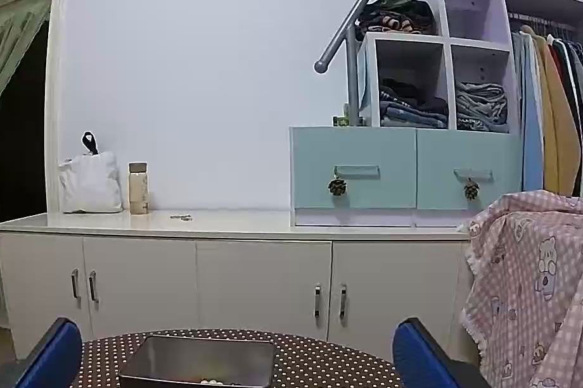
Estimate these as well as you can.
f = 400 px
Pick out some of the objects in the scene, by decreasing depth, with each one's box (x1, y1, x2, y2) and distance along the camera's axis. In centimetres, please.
- white tote bag: [59, 132, 122, 213], 148.7 cm
- beige bottle: [128, 162, 149, 215], 144.8 cm
- white door: [84, 237, 198, 338], 113.2 cm
- white cabinet: [196, 240, 331, 339], 105.2 cm
- white door: [328, 241, 463, 360], 100.5 cm

